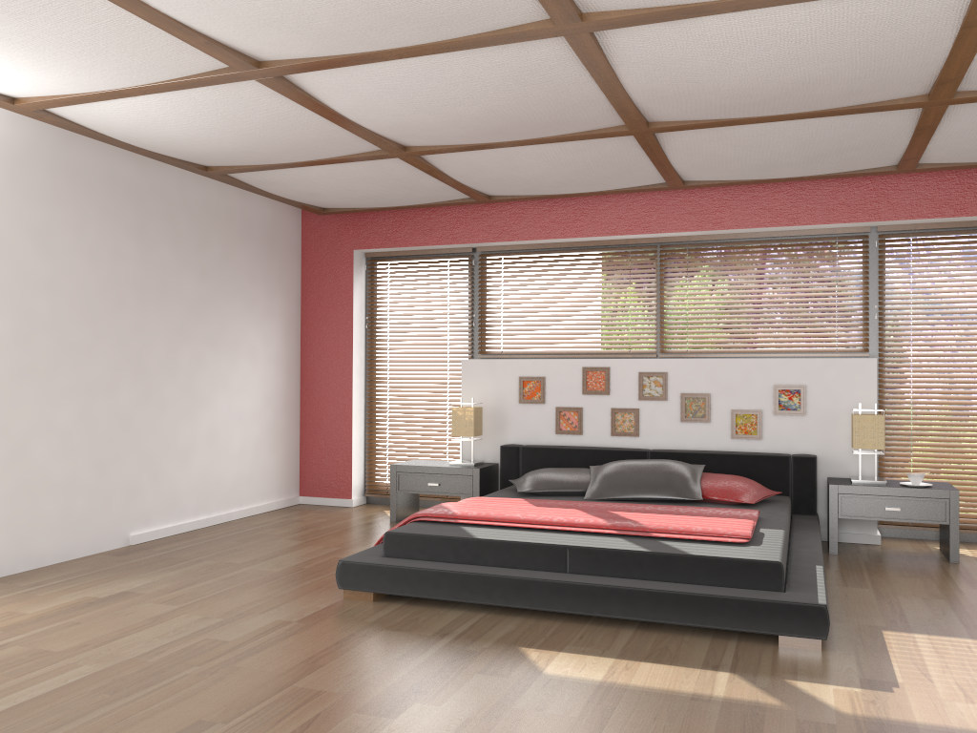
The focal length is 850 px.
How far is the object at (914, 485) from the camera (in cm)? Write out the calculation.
Edges: (899, 483), (933, 485)
Actual size ≈ 20.5 cm
Apparent size = √((933 − 899)² + (485 − 483)²) = 34 px
Distance from the camera = focal length × actual size / apparent size = 850 × 20.5 / 34 = 512.5 cm
